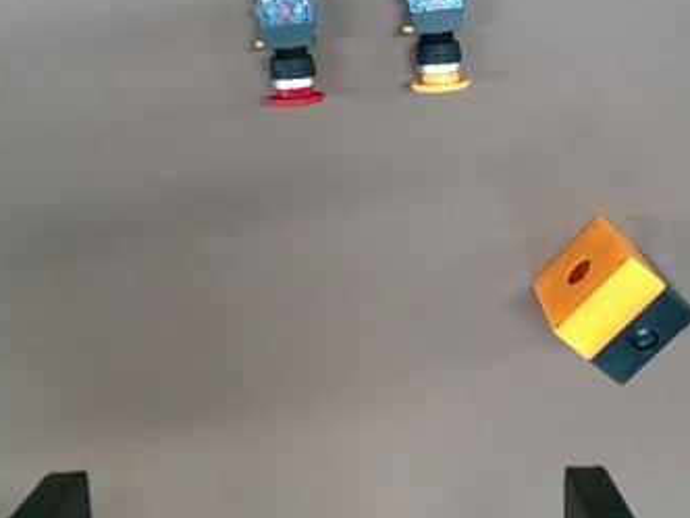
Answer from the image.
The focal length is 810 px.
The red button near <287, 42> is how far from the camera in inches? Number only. 19.7
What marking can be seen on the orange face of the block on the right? A dark reddish round hole or spot
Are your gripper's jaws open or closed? Open, with a wide gap
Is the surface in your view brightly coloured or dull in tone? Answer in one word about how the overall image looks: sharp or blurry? Sharp
